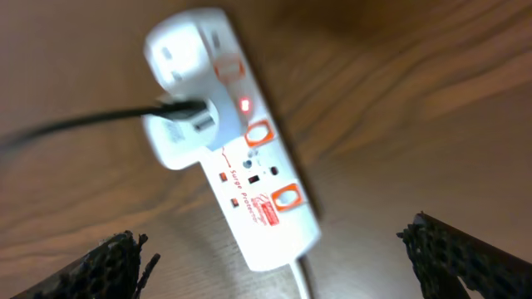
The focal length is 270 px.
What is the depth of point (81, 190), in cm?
27.6
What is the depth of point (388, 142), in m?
0.22
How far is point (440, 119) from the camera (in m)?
0.21
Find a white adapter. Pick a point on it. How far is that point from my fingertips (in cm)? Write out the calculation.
Where the fingertips would meet: pixel (262, 247), depth ≈ 9.5 cm
White adapter: pixel (194, 54), depth ≈ 20.7 cm
Forward = object depth − fingertip depth = 20.7 − 9.5 = 11.2 cm
Right of the fingertips ≈ -5.2 cm
Down from the fingertips ≈ -10.7 cm
Straight-line distance = √(forward² + right² + down²) = √(11.2² + (-5.2)² + (-10.7)²) = 16.3 cm
